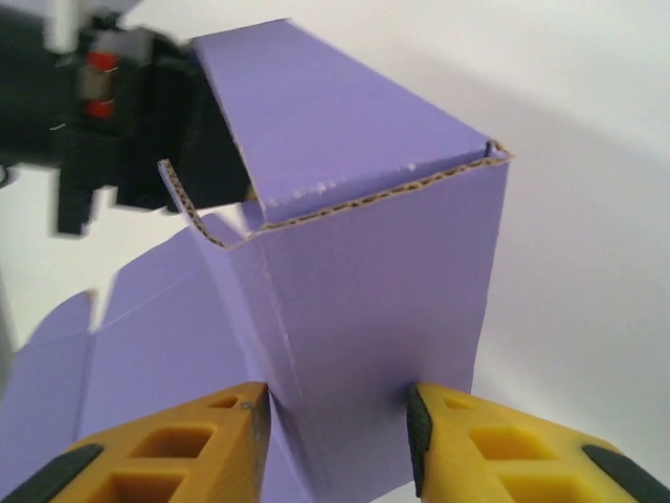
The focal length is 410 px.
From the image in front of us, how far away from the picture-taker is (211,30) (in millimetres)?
455

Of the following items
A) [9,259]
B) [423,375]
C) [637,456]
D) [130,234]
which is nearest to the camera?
[423,375]

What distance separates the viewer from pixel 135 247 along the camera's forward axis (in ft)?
1.155

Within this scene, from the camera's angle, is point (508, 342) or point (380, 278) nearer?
point (380, 278)

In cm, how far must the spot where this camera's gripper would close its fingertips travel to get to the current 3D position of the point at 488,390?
15.6

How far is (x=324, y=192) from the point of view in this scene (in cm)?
6.2

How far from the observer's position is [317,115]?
8.5 cm

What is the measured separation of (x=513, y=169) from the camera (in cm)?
26.8

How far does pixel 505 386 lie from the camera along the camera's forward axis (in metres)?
0.219

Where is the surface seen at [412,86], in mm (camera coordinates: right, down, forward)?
(60, -131, 325)

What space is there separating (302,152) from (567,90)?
0.915 feet

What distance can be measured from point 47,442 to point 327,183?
20.5cm

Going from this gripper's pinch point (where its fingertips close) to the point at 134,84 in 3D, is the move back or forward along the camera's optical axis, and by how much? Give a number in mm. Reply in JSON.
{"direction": "forward", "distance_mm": 46}

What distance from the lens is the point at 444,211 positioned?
0.069m

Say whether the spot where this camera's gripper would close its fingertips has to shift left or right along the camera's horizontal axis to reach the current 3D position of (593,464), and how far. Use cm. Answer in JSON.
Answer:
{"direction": "right", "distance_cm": 3.6}

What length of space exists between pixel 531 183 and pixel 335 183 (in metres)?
0.235

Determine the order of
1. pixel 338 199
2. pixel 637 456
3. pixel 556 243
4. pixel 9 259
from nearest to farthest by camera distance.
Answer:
pixel 338 199, pixel 637 456, pixel 556 243, pixel 9 259

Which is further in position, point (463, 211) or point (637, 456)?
point (637, 456)

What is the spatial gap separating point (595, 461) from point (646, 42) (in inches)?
12.65

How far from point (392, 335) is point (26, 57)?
163 millimetres

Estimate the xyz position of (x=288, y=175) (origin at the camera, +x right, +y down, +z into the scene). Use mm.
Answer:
(-8, -12, 67)

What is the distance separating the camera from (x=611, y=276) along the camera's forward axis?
22.3 cm

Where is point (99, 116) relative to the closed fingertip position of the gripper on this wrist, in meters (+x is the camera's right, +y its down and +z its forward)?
(-0.084, -0.082, 0.047)

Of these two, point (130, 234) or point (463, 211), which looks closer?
point (463, 211)

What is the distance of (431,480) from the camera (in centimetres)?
7.3

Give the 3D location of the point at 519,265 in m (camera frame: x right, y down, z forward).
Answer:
(0.108, 0.009, 0.242)

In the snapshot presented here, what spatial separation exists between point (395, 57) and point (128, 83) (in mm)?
262
